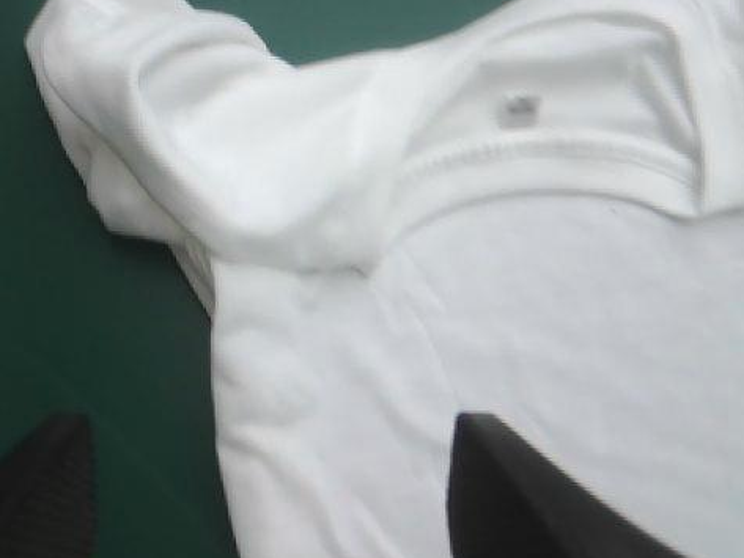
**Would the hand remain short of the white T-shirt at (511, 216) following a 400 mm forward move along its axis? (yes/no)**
No

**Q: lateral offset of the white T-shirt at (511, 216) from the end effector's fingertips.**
That's 4 in right.

